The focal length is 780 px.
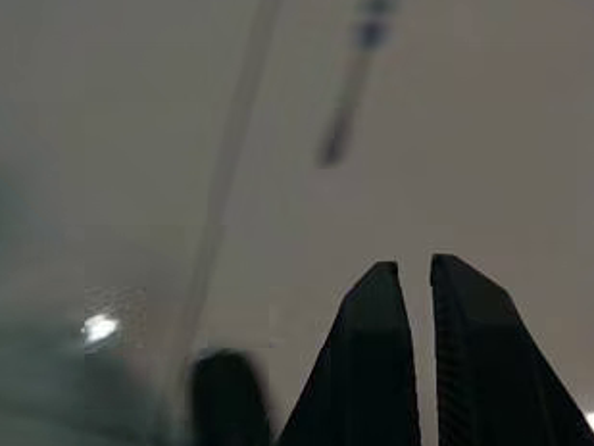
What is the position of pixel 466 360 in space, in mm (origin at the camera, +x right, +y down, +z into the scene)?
(18, 15, 84)

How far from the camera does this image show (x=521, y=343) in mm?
85

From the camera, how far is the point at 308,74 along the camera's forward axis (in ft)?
2.329

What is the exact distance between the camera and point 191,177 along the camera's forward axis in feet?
2.316

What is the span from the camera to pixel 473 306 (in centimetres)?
9.0

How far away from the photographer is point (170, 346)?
2.219ft

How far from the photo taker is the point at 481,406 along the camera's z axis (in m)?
0.078

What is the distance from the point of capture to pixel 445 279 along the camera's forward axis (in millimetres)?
100

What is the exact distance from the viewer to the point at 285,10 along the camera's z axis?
0.729m

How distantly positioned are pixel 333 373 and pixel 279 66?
0.652 m

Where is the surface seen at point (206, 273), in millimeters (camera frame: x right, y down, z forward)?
(-77, 43, 685)

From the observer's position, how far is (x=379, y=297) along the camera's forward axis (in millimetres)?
95

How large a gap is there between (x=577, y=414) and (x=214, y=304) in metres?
0.609

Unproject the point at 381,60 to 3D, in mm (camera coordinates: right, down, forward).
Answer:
(78, -149, 713)
